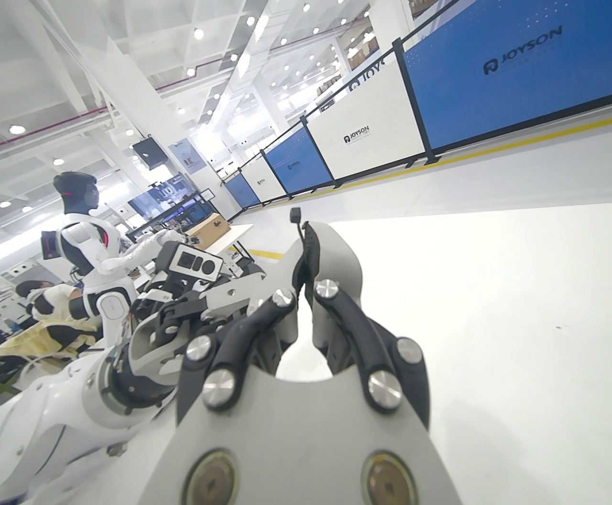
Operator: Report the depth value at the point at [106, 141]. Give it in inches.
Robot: 188.9 inches
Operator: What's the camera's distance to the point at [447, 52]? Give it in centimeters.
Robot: 165.8 centimeters
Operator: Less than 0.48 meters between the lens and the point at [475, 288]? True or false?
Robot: true
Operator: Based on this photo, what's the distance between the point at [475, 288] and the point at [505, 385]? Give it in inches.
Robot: 4.9 inches
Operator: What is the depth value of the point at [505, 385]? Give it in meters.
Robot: 0.207 meters
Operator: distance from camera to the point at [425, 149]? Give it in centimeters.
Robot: 220.2 centimeters
